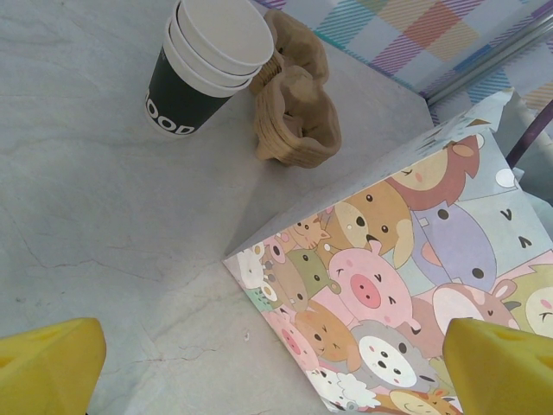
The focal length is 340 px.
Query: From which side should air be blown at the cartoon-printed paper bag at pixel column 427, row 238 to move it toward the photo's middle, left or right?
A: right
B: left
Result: A
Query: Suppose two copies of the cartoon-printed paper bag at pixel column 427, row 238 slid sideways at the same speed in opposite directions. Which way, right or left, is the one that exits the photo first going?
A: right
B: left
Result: A
